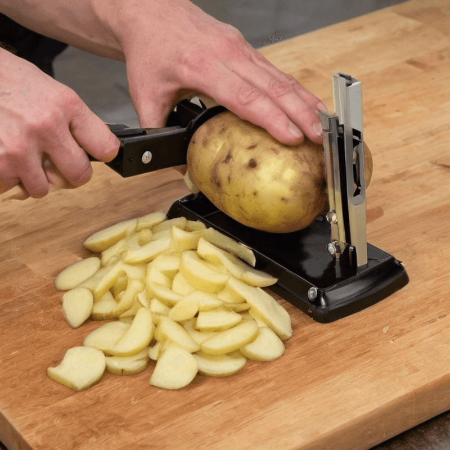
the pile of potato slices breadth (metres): 0.15
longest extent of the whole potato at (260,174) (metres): 0.13
